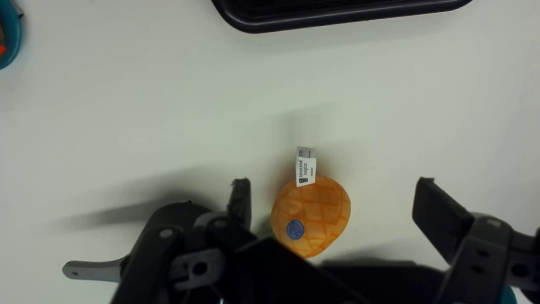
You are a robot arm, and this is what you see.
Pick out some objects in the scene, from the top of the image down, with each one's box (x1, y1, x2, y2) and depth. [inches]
- teal bowl: [0, 0, 22, 70]; 10.6 in
- orange plush toy: [271, 176, 351, 258]; 12.5 in

